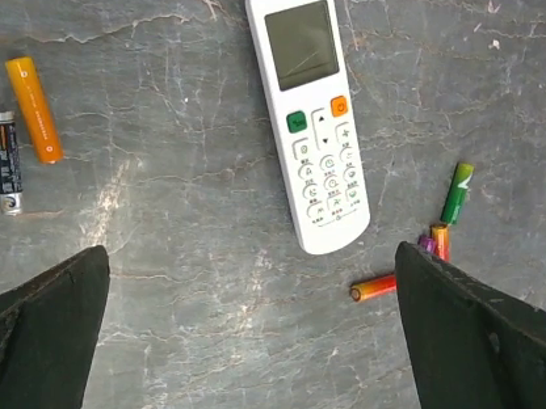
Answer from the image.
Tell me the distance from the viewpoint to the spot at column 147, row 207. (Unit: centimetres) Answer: 24.6 centimeters.
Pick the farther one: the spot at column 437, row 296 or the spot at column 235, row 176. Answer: The spot at column 235, row 176.
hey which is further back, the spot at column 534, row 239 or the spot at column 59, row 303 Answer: The spot at column 534, row 239.
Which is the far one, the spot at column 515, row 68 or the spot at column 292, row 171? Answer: The spot at column 515, row 68.
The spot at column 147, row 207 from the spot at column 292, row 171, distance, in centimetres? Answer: 7.4 centimeters.
